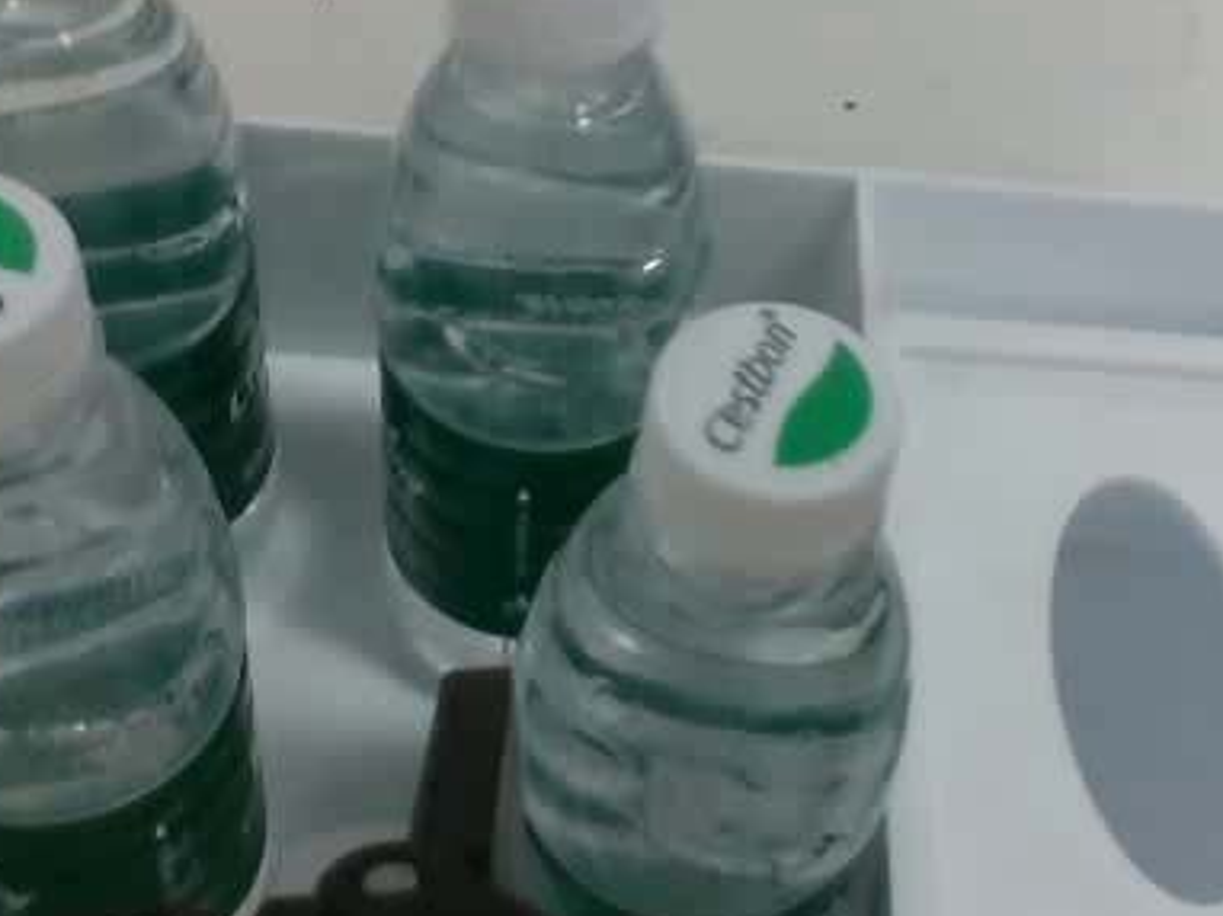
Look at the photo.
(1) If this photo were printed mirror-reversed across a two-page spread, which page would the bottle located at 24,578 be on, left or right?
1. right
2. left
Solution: 1. right
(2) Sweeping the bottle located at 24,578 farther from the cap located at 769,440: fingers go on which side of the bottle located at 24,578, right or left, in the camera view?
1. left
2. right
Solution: 2. right
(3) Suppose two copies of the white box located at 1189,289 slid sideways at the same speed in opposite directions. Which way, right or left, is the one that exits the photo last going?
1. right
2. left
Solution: 2. left
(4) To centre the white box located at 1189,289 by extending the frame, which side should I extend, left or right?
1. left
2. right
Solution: 2. right
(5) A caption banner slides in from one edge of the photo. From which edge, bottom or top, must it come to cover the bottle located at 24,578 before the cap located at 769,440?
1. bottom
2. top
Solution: 1. bottom
